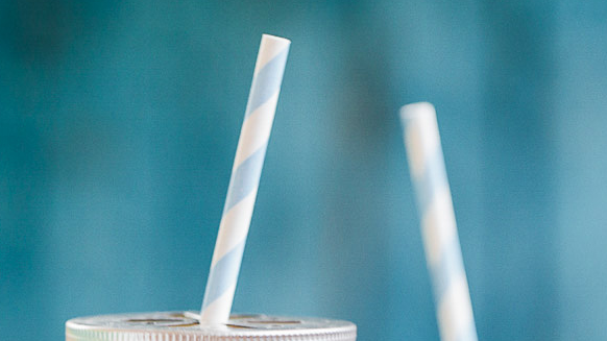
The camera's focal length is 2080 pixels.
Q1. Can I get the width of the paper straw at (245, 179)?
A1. I'd put it at 6 millimetres.

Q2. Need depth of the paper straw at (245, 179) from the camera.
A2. The paper straw at (245, 179) sits about 500 millimetres away.

